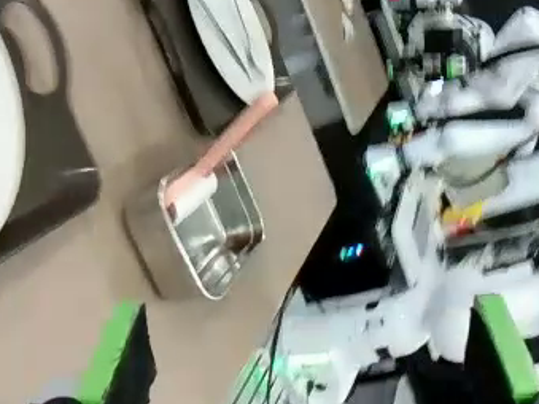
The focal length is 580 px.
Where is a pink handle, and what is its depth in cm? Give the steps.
Location: (266, 102)
Opposite edges: (165, 205), (273, 94)
Apparent size = sqrt((273 - 165)**2 + (205 - 94)**2) = 155 px
True size ~ 14.0 cm
Distance = focal length * true size / apparent size = 580 * 14.0 / 155 = 52.4 cm
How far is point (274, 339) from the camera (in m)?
1.016
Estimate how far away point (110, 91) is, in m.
0.563
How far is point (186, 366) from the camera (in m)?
0.534
